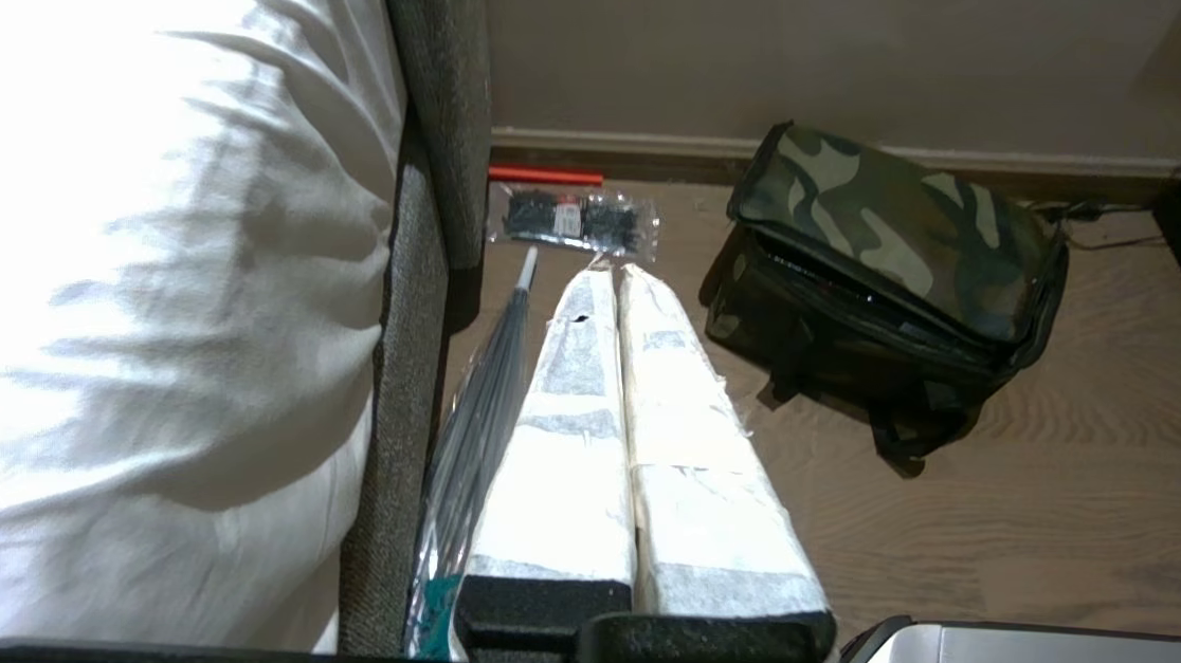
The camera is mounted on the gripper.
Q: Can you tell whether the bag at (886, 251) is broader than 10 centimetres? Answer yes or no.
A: Yes.
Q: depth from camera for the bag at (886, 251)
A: 69.6 centimetres.
